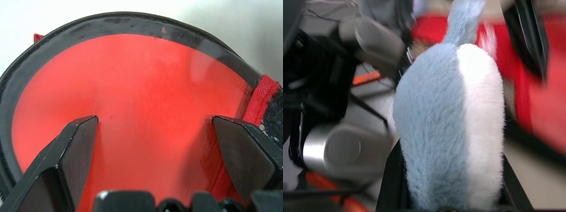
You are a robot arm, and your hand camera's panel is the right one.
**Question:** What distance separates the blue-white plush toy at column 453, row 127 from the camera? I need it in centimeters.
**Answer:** 5.5 cm

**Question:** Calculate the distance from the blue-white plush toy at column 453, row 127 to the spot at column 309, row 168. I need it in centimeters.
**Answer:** 26.4 cm

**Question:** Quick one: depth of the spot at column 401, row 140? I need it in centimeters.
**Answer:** 6.1 cm

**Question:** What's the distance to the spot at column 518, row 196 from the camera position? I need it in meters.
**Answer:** 0.061 m

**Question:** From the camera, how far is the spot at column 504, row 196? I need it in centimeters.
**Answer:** 6.0 cm

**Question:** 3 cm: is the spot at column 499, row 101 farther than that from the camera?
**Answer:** yes

